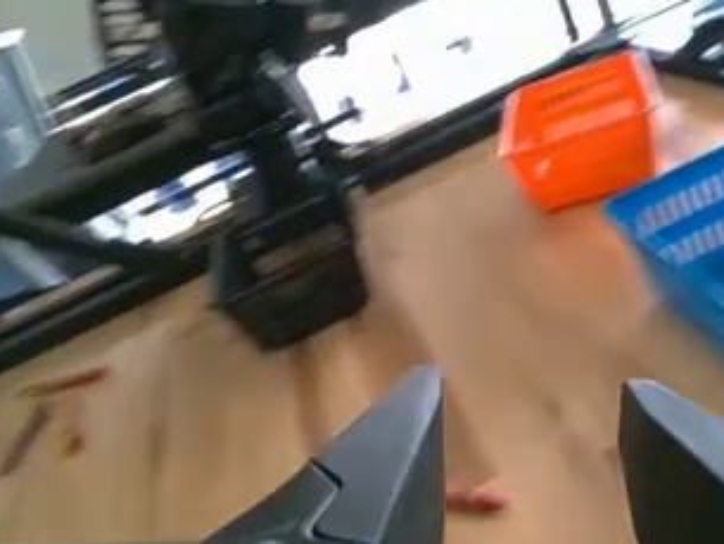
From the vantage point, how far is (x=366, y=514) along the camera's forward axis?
65 millimetres

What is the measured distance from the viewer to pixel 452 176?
706 mm

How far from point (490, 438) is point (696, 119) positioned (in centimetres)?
35.5

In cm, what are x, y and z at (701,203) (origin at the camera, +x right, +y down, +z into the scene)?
(18.4, -3.7, 39.5)

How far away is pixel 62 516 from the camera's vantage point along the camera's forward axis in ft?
1.610

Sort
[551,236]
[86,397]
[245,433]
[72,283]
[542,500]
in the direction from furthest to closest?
[72,283] > [86,397] > [551,236] > [245,433] > [542,500]

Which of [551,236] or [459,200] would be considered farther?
[459,200]

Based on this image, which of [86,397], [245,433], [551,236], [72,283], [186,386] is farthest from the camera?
[72,283]

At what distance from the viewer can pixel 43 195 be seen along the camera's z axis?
111.7 centimetres

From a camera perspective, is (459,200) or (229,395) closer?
(229,395)

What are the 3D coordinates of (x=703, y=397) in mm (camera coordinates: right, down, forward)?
(153, 57, 326)

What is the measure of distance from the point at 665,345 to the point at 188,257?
50.6cm

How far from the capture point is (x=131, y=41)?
0.548m

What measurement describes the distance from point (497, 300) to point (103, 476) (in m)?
0.271

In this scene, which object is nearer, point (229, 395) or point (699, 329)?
point (699, 329)

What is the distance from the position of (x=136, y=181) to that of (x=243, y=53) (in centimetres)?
60.4

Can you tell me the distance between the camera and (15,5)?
8.776 ft

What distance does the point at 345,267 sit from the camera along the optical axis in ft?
1.757

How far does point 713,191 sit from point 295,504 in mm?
386

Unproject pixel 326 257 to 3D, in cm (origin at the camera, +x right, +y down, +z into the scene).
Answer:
(-2.2, -1.0, 53.0)

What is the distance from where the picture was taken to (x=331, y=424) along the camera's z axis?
44.6 cm

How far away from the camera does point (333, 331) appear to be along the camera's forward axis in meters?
0.545

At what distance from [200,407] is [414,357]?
0.518 ft
